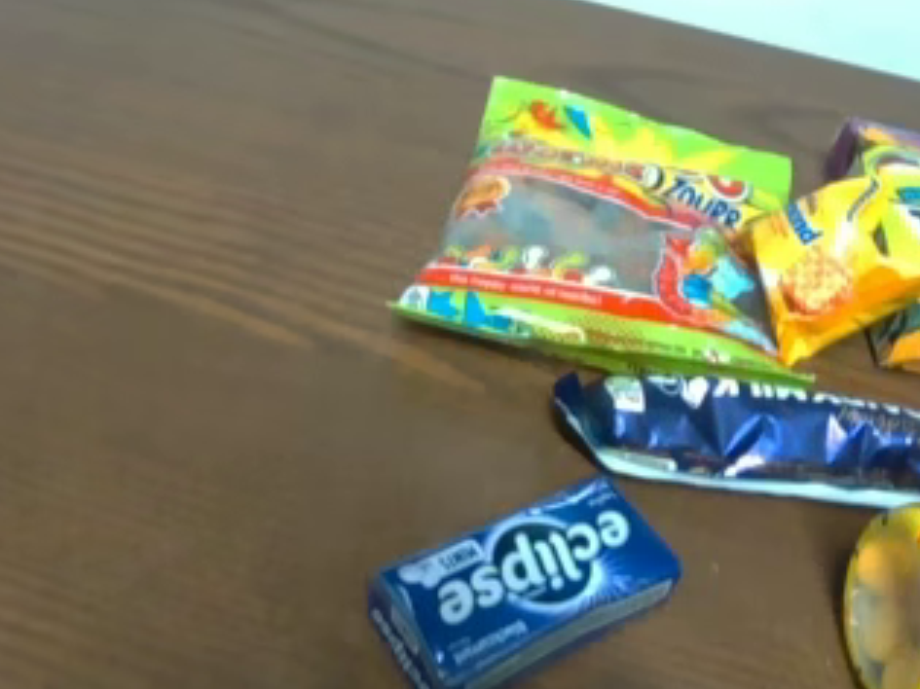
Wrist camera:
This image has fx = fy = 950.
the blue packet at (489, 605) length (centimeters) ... 8
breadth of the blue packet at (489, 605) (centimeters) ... 4
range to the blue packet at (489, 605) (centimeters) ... 24
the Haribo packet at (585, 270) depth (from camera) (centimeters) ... 34
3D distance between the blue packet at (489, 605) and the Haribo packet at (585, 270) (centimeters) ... 14
